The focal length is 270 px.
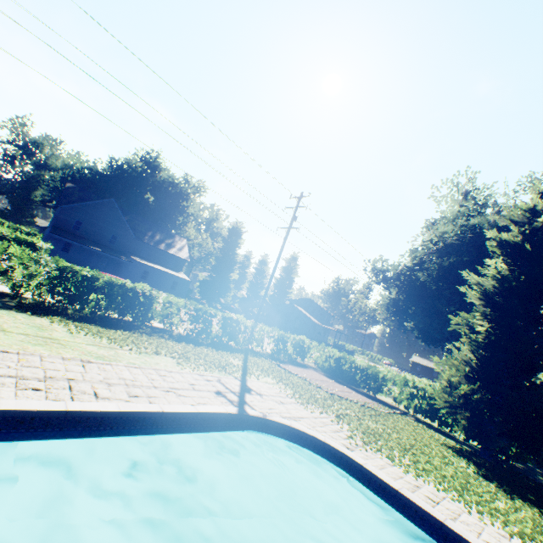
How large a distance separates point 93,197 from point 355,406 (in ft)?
162

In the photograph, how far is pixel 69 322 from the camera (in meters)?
9.05

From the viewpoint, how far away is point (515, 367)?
10820 millimetres

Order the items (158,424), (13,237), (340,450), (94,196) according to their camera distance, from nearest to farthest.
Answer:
(158,424), (340,450), (13,237), (94,196)

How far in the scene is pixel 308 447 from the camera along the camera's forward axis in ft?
23.1

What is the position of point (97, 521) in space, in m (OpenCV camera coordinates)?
(-3.14, 4.52, 4.91)

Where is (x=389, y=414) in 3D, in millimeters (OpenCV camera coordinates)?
(5660, 6837, 12984)

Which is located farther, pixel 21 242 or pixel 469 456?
pixel 21 242

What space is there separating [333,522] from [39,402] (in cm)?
669

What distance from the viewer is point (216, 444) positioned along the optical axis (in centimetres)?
648

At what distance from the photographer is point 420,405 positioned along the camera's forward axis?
48.8 ft

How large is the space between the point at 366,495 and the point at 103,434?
5.70m

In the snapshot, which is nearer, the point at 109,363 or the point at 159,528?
the point at 159,528

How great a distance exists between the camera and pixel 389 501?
580 centimetres

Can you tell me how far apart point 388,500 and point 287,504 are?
253 cm

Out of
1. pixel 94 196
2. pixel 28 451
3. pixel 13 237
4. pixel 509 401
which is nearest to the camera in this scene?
pixel 28 451

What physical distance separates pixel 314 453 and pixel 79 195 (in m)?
49.7

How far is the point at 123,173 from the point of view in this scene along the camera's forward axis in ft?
186

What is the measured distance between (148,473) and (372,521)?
16.0 feet

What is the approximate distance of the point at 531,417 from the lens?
10.5m

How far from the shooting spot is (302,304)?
233ft

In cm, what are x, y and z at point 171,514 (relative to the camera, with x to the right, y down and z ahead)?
(-217, 528, 590)

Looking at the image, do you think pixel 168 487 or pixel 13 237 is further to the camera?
pixel 13 237
